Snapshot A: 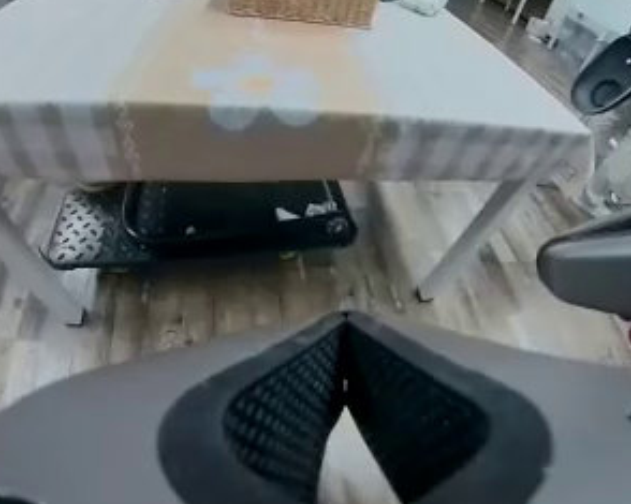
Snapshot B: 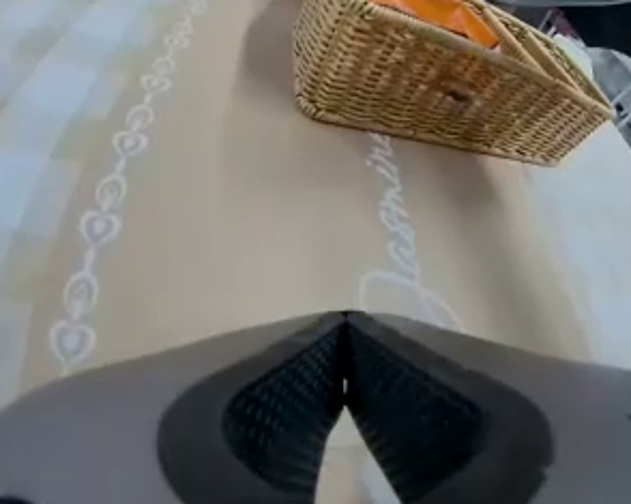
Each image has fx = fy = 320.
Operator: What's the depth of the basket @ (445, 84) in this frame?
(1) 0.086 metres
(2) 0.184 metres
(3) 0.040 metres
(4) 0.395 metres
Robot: 2
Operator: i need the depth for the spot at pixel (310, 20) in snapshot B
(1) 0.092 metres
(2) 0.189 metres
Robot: 2
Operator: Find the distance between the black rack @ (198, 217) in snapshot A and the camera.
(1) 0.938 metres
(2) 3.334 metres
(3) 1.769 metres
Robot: 1
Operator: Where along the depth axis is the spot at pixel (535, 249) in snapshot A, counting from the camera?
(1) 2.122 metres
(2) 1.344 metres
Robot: 2
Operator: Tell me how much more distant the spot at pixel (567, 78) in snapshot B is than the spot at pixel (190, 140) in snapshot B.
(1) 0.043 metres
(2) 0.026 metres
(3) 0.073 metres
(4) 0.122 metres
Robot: 1
